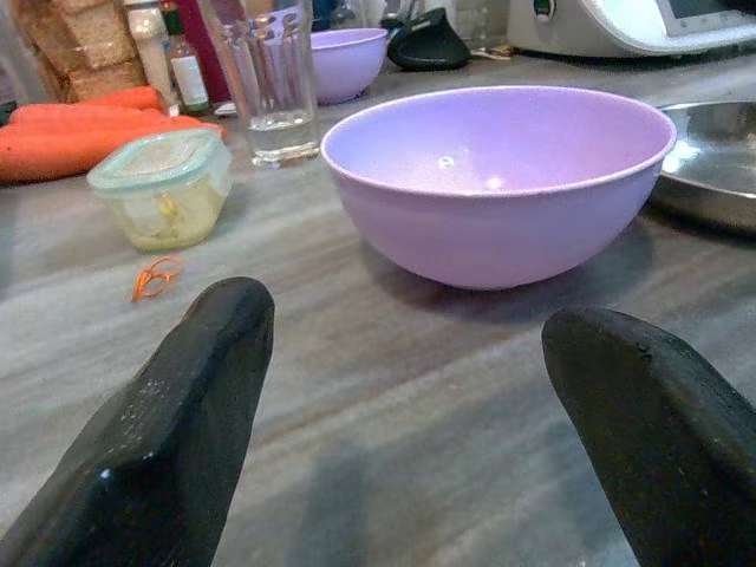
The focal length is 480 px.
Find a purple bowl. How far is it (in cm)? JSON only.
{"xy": [495, 176], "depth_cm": 26.1}
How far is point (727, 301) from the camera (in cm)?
19.3
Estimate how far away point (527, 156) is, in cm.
25.4
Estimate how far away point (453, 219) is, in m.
0.156
